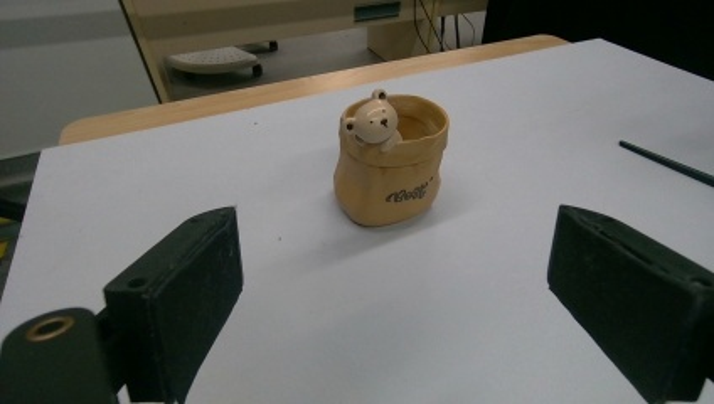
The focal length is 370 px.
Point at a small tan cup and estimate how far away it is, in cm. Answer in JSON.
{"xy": [389, 160], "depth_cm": 24.4}
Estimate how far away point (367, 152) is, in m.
0.241
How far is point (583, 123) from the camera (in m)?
0.411
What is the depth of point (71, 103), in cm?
122.0
